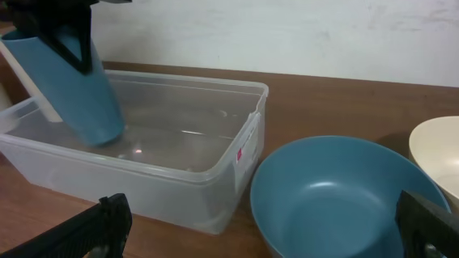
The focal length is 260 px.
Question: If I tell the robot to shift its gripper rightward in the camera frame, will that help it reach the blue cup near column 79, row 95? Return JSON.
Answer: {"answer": "no"}

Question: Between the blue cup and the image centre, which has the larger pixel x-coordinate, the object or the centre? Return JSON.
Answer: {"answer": "the centre"}

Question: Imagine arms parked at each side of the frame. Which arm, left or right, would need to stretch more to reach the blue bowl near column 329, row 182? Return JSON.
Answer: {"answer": "left"}

